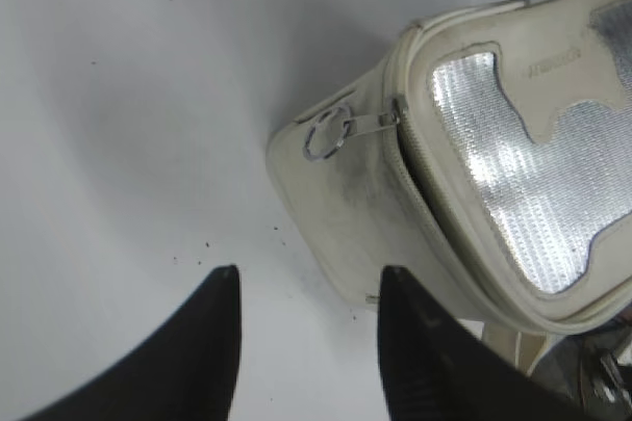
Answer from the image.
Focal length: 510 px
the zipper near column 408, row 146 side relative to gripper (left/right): right
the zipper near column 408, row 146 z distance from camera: 20 cm
